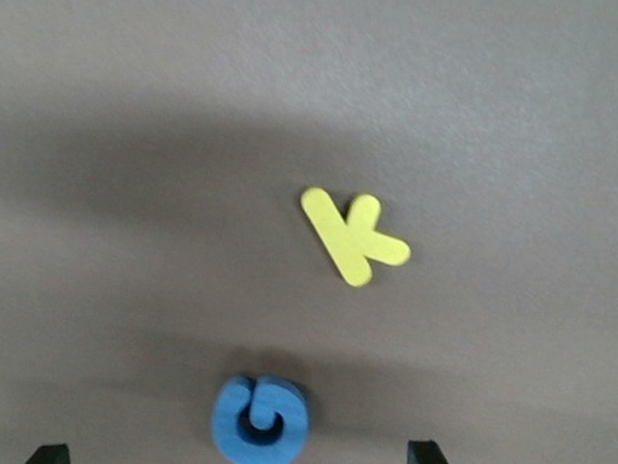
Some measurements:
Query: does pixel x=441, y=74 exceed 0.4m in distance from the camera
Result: No
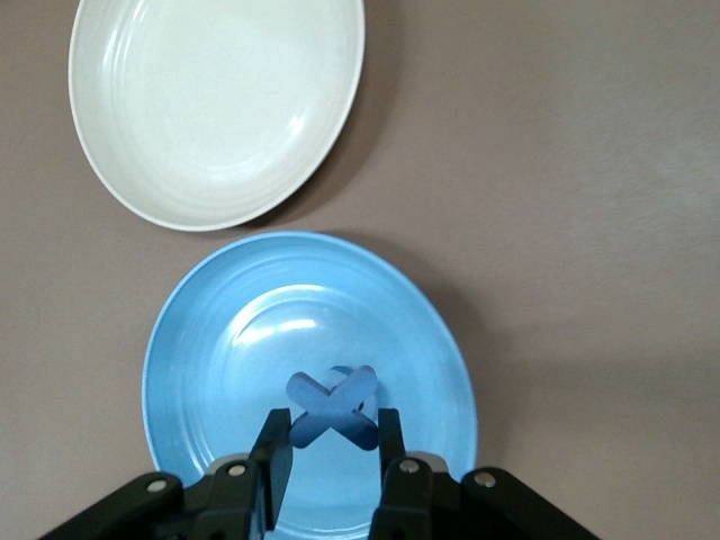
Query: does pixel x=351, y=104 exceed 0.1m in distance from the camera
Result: Yes
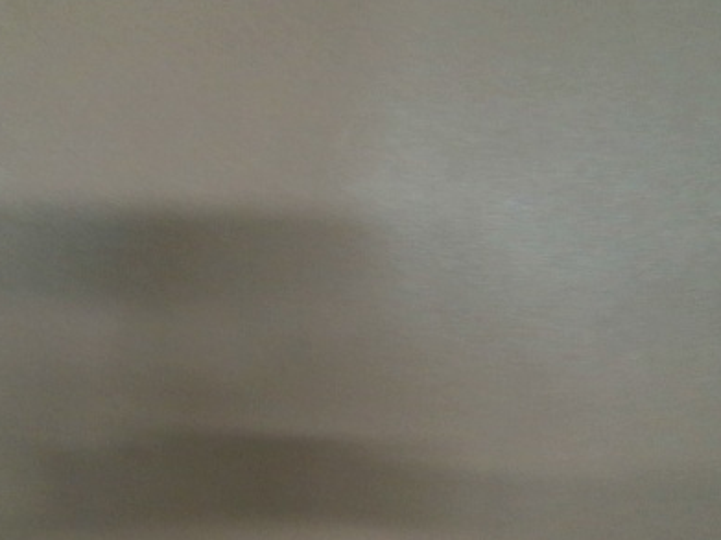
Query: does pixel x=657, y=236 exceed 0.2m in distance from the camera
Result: Yes
